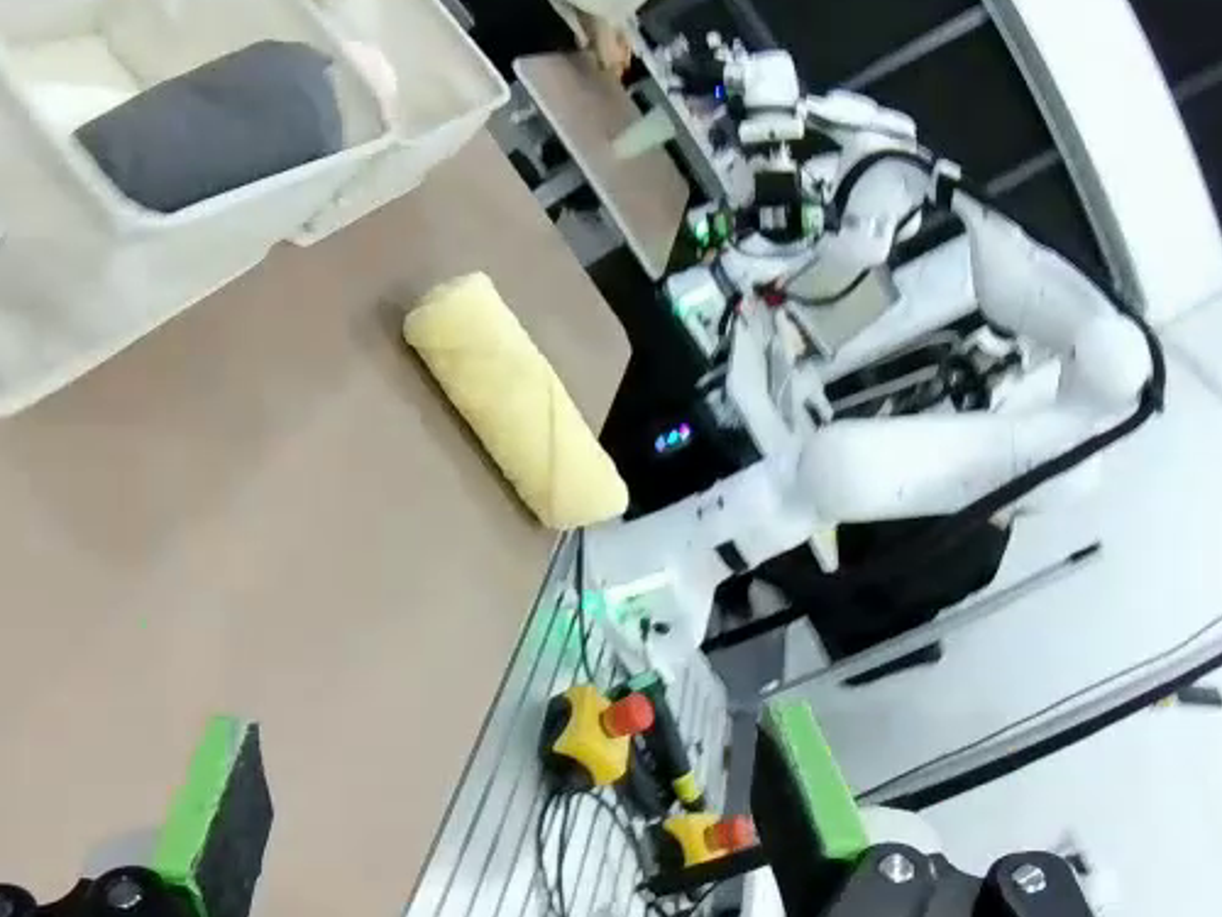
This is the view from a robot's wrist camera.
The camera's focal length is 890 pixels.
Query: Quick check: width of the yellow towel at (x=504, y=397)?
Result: 3.2 in
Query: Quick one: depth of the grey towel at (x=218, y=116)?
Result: 14.3 in
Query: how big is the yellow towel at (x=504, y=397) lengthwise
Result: 8.7 in
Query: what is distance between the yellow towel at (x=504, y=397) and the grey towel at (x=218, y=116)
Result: 13.8 in
